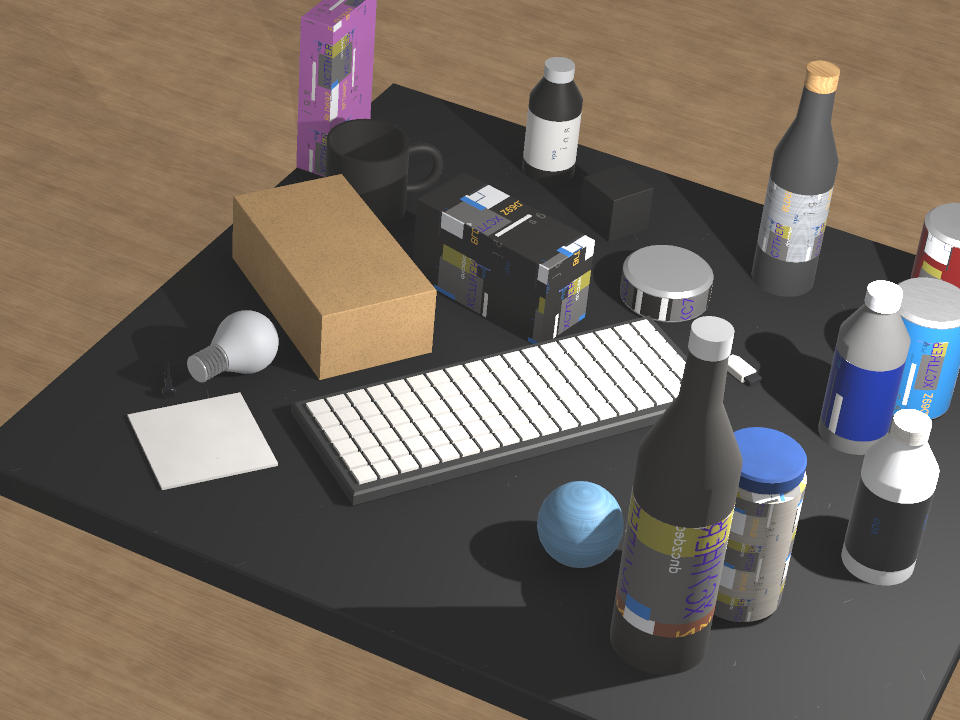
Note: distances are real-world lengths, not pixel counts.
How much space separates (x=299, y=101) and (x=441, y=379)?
1.273 feet

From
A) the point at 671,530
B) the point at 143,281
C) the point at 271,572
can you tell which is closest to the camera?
the point at 671,530

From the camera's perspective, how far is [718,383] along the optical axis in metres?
1.54

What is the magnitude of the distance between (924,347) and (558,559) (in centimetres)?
39.5

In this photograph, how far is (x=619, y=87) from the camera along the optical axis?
3.75 meters

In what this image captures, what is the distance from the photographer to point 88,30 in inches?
148.13

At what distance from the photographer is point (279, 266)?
6.421 ft

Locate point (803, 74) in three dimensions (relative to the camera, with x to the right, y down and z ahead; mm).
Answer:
(565, -499, 3832)

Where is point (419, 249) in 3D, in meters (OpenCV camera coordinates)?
(-0.056, -0.103, 2.043)

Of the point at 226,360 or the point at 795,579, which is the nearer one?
the point at 795,579

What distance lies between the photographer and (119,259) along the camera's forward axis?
323.3 cm

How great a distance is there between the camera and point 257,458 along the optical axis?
6.025 ft

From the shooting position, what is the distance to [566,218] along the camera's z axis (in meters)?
2.17

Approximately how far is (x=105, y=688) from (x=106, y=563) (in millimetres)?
213

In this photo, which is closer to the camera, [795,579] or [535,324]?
[795,579]

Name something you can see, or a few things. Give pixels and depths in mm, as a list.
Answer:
- bottle [799,191]: 2018 mm
- keyboard [493,409]: 1890 mm

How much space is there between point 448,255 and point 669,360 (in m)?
0.23

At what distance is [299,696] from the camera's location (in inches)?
100.88
